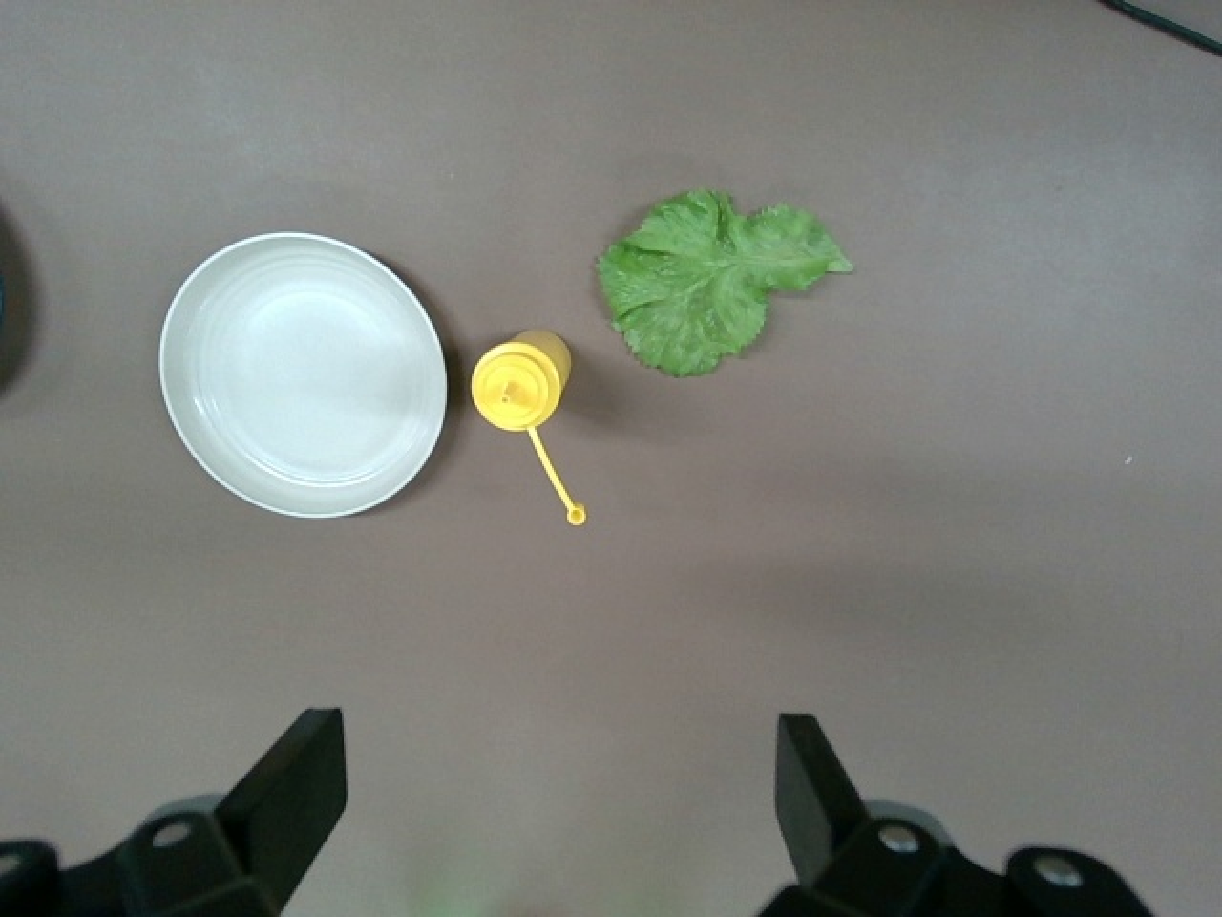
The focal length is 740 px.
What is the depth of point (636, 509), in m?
0.56
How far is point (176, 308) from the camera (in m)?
0.49
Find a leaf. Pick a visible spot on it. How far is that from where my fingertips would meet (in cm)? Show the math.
Where the fingertips would meet: at (567, 731), depth ≈ 16.4 cm
Leaf: at (690, 281), depth ≈ 50.8 cm
Forward = object depth - fingertip depth = 50.8 - 16.4 = 34.4 cm
Right of the fingertips ≈ 6.2 cm
Down from the fingertips ≈ -18.3 cm
Straight-line distance = √(forward² + right² + down²) = √(34.4² + 6.2² + (-18.3)²) = 39.5 cm
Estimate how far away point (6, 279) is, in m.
0.51
